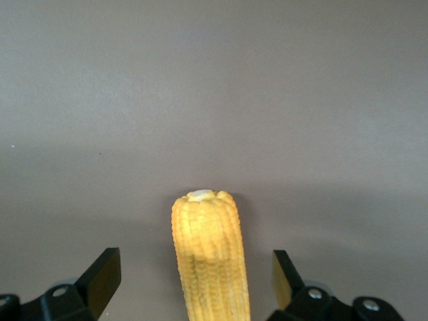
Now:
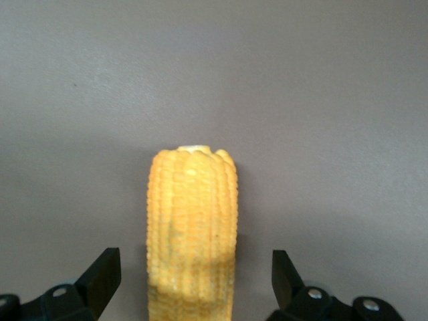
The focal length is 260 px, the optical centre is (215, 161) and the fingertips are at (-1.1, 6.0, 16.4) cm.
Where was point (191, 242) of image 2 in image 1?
[210, 267]
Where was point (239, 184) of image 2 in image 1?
[239, 213]
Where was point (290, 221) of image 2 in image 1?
[285, 231]
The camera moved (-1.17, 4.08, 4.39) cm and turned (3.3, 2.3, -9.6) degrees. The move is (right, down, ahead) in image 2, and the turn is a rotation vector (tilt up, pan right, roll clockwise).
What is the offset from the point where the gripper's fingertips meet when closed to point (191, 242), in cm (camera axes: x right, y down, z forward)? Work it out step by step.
In image 1: (210, 267)
Lens distortion: small
Without the rotation = (210, 267) rotated by (-3.3, -2.3, 9.6) degrees = (180, 282)
Shift in y = 282 - 242 = 40 px
Pixels from centre = 282 - 161 = 121 px
Depth = (focal length * move down - pixels from centre * move ahead) / shift = (260 * 4.08 - 121 * 4.39) / 40 = (1060.8 - 531.19) / 40 = 529.61 / 40 = 13.2 cm
Right of the camera = (x - centre x) * depth / focal length = (191 - 215) * 13.2 / 260 = -1.2 cm
Down from the camera = (y - centre y) * depth / focal length = (242 - 161) * 13.2 / 260 = 4.1 cm
From the fingertips = (right, down, depth) - fingertips = (-1.2, 4.1, 13.2) - (-1.1, 6.0, 16.4) = (-0.1, -1.9, -3.2) cm
If I closed now, would that point be between the fingertips? no
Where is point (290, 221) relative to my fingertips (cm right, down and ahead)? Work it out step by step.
In image 1: (285, 231)
Lens distortion: small
Without the rotation = (285, 231) rotated by (-3.3, -2.3, 9.6) degrees = (261, 257)
Shift in y = 257 - 221 = 36 px
Pixels from centre = 257 - 161 = 96 px
Depth = (focal length * move down - pixels from centre * move ahead) / shift = (260 * 4.08 - 96 * 4.39) / 36 = (1060.8 - 421.44) / 36 = 639.36 / 36 = 17.8 cm
Right of the camera = (x - centre x) * depth / focal length = (290 - 215) * 17.8 / 260 = 5.1 cm
Down from the camera = (y - centre y) * depth / focal length = (221 - 161) * 17.8 / 260 = 4.1 cm
From the fingertips = (right, down, depth) - fingertips = (5.1, 4.1, 17.8) - (-1.1, 6.0, 16.4) = (6.2, -1.9, 1.4) cm
If I closed now, would that point be between the fingertips? no
